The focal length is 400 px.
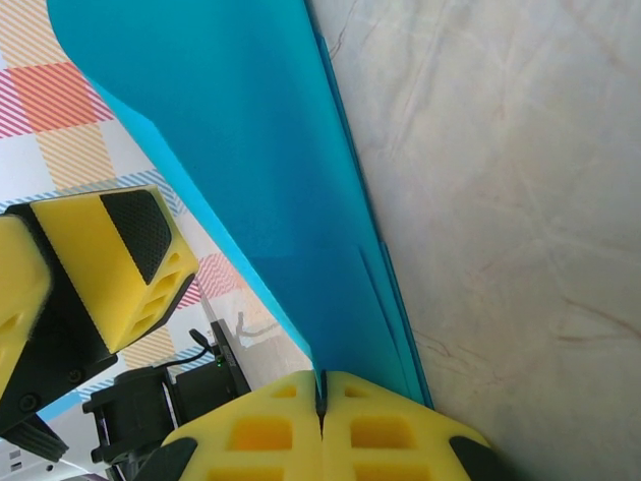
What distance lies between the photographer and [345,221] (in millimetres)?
74

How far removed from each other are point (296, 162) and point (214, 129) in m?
0.02

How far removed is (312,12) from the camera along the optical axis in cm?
7.3

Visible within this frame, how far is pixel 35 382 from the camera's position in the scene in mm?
132

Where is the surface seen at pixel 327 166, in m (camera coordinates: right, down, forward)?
(0.001, -0.014, 0.073)

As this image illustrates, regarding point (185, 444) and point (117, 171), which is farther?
point (117, 171)

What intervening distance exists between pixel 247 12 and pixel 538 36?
0.168 feet

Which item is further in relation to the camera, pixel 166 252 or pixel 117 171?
pixel 117 171

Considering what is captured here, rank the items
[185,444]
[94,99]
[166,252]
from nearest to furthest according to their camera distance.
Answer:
[185,444], [166,252], [94,99]

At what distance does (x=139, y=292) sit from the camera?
11.8cm

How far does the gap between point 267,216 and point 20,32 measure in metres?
0.68

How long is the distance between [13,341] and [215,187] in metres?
0.06

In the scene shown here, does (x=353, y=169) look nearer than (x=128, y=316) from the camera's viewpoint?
Yes

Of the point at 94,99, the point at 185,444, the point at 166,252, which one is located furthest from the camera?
the point at 94,99

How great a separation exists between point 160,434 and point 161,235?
366mm

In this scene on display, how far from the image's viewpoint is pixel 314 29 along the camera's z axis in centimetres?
7.4

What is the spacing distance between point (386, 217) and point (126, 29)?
5.7cm

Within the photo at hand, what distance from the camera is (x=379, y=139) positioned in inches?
2.61

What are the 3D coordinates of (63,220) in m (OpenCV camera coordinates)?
(-0.080, -0.006, 0.123)

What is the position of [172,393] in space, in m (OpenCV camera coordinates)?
(-0.162, 0.167, 0.433)

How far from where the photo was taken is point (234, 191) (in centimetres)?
7.4

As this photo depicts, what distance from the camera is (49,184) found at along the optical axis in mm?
599

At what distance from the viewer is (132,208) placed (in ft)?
0.36
